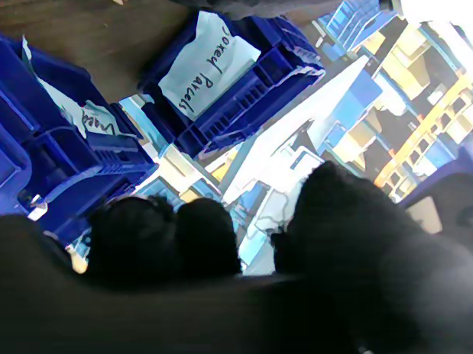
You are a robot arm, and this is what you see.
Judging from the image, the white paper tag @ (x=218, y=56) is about 4.8 inches long.
